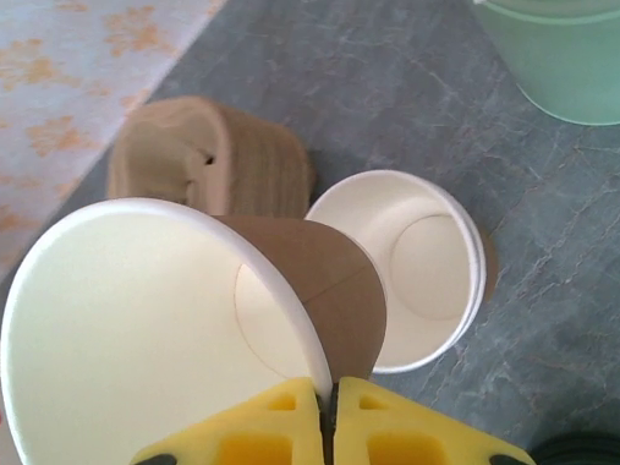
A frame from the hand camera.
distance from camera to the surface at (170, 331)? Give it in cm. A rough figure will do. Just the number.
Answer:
15
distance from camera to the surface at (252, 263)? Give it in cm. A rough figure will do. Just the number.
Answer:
8
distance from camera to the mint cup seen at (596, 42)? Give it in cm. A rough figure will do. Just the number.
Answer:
15
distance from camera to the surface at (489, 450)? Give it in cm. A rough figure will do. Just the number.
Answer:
6
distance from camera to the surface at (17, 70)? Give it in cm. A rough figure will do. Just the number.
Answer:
41
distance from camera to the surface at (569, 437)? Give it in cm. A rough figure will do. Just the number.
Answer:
25
